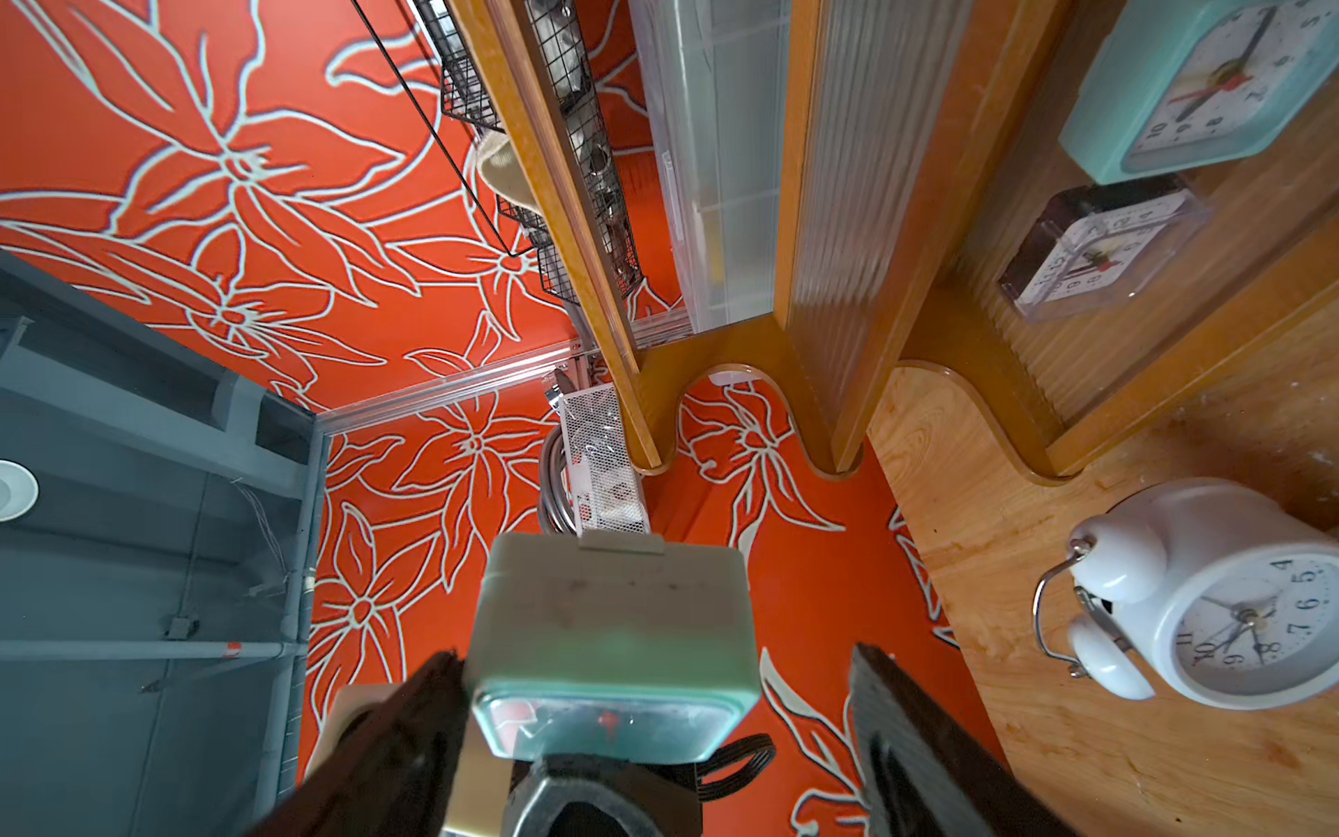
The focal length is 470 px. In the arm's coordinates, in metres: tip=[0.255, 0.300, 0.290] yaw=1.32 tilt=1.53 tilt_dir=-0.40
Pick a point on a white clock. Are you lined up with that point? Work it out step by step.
White clock: pixel (1206, 579)
Where the gripper would land if lowered straight down: (658, 675)
Error right in the image ≈ 0.097 m
Error up in the image ≈ -0.086 m, ignoring height (the point only appears above the landing spot because of the viewpoint)
Image right, in the arm's axes = (cos(yaw), sin(yaw)) = (cos(1.32), sin(1.32)) = (0.248, 0.969)
Image up, in the arm's axes = (-sin(yaw), cos(yaw)) = (-0.969, 0.248)
Move = error right × image right + error up × image up = 0.097 × (0.248, 0.969) + (-0.086) × (-0.969, 0.248) = (0.107, 0.073) m
New position = tip + move = (0.255, 0.300) + (0.107, 0.073) = (0.362, 0.373) m
Distance to move = √(0.107² + 0.073²) = 0.130 m
Lined up (within 0.02 m)? 0.130 ≥ 0.02, so no
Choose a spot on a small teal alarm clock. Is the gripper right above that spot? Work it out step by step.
Small teal alarm clock: pixel (1206, 71)
Where the gripper would land if lowered straight down: (658, 675)
Error right in the image ≈ -0.078 m, ignoring height (the point only appears right of the landing spot because of the viewpoint)
Error up in the image ≈ -0.107 m, ignoring height (the point only appears above the landing spot because of the viewpoint)
Image right, in the arm's axes = (cos(yaw), sin(yaw)) = (cos(1.32), sin(1.32)) = (0.248, 0.969)
Image up, in the arm's axes = (-sin(yaw), cos(yaw)) = (-0.969, 0.248)
Move = error right × image right + error up × image up = -0.078 × (0.248, 0.969) + (-0.107) × (-0.969, 0.248) = (0.084, -0.102) m
New position = tip + move = (0.255, 0.300) + (0.084, -0.102) = (0.339, 0.198) m
Distance to move = √(0.084² + (-0.102)²) = 0.132 m
Lined up (within 0.02 m)? 0.132 ≥ 0.02, so no
